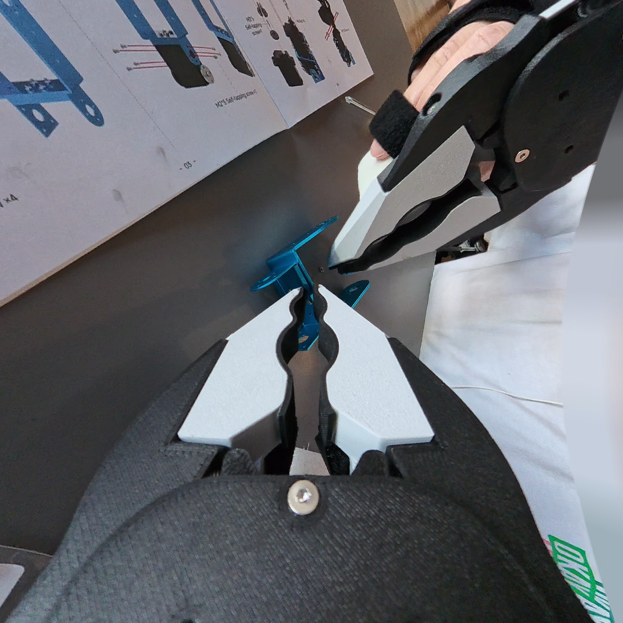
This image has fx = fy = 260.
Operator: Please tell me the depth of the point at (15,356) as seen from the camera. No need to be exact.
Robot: 85 mm
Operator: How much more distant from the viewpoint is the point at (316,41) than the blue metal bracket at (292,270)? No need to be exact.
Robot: 82 mm
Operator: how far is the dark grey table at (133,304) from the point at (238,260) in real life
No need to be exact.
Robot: 57 mm
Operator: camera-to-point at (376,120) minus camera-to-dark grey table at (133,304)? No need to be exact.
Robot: 32 mm
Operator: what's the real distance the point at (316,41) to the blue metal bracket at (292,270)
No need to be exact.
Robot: 232 mm
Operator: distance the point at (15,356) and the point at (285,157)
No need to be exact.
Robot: 178 mm
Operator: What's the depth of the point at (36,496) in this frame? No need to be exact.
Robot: 84 mm
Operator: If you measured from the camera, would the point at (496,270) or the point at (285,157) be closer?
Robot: The point at (285,157)
